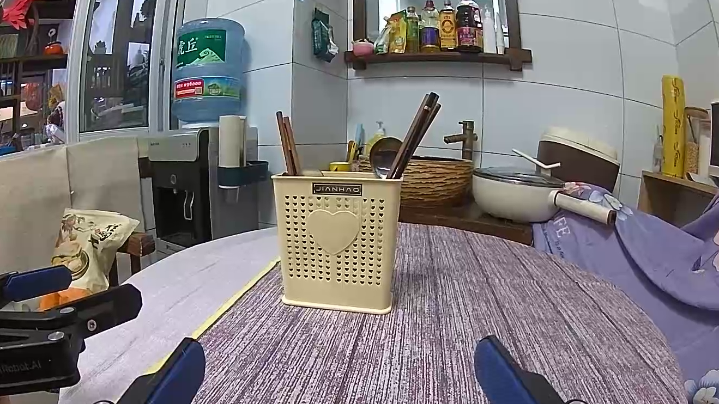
Does the utensil holder at (337, 220) measure wider than 10 cm across? Answer: Yes
The white pan at (507, 193) is how far from the camera? Answer: 78.9 cm
Estimate how far the utensil holder at (337, 220) lies from the white pan at (507, 193) in the physical scene. Answer: 62.4 cm
